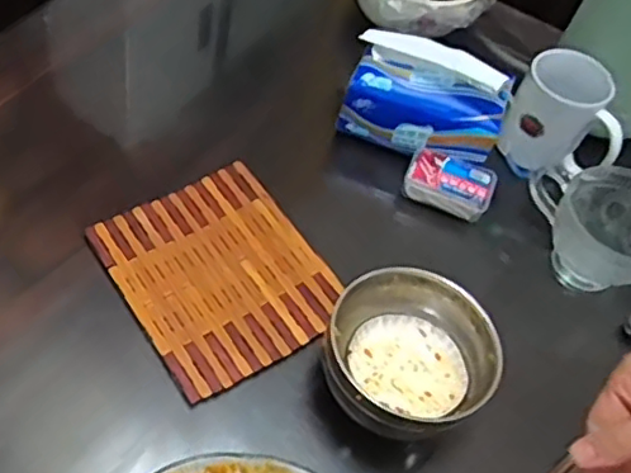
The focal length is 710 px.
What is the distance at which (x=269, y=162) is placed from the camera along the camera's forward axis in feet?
4.18

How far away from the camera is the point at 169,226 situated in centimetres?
67.6

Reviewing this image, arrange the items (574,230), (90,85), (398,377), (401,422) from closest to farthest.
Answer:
1. (401,422)
2. (398,377)
3. (574,230)
4. (90,85)

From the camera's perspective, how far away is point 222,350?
0.61 m

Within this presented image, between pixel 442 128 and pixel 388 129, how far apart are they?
55 mm

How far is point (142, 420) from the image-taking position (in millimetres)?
568

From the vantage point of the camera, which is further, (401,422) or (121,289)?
(121,289)

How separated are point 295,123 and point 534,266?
1.696ft

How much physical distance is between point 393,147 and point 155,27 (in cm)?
114.3

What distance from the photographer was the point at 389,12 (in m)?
0.86

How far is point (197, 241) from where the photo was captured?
0.68 m

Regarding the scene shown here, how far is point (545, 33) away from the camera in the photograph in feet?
3.21

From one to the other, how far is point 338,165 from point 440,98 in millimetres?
145

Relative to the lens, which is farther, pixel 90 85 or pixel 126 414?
pixel 90 85

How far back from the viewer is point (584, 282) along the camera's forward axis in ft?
2.37

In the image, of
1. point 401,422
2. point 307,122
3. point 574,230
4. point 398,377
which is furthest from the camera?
point 307,122

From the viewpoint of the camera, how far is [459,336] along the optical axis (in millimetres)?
608

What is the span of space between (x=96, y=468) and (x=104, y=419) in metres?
0.04

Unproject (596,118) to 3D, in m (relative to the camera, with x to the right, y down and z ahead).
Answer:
(0.273, -0.116, 0.762)

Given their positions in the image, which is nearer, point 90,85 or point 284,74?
point 284,74

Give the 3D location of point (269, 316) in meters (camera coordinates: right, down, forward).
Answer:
(-0.043, 0.072, 0.641)

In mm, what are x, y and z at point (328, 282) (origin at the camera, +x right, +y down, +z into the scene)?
(10, 43, 676)

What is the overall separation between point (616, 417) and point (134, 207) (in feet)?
1.43
